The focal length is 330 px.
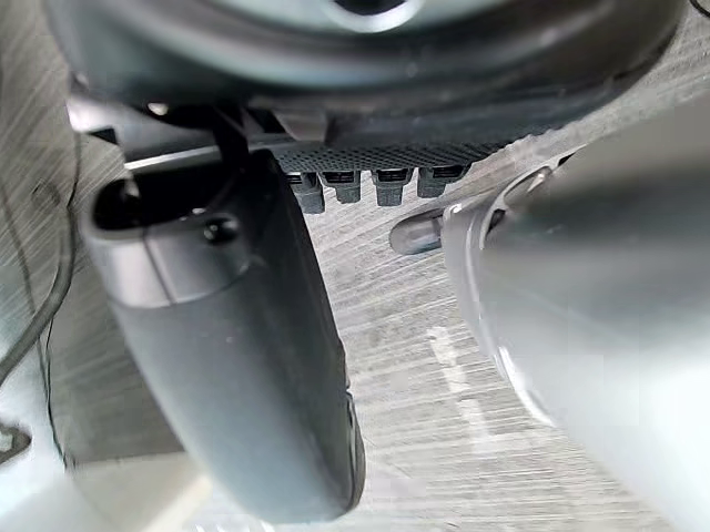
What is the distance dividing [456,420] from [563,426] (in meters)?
0.702

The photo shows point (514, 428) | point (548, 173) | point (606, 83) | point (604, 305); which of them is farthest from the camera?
point (514, 428)

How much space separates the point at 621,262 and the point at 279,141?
7.1 centimetres

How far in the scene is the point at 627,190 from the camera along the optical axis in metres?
0.074

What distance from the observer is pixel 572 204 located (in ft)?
0.276

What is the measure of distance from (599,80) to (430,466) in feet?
2.827

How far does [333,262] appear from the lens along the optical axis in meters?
0.714

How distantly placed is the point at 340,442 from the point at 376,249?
59.9 centimetres

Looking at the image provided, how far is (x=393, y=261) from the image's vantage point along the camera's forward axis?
2.176 feet

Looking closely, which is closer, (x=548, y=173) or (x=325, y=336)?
(x=325, y=336)

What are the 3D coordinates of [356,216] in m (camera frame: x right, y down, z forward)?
(-0.010, -0.108, 0.662)

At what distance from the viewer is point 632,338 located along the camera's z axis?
61 millimetres

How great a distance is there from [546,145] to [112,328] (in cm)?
128.5

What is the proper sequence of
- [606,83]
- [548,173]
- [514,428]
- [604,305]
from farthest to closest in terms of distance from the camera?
[514,428] > [548,173] > [604,305] > [606,83]

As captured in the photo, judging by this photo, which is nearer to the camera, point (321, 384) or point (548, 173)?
point (321, 384)

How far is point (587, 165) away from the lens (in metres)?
0.088

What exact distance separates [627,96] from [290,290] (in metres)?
0.616

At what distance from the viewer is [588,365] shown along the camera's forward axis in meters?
0.069

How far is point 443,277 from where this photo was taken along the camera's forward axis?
0.637m

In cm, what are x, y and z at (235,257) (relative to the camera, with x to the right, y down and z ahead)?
(-1.7, -0.2, 4.6)

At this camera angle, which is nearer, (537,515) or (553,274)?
(553,274)

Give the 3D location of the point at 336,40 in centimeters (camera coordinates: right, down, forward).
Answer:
(-0.3, -2.8, 4.1)

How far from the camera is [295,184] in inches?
4.34
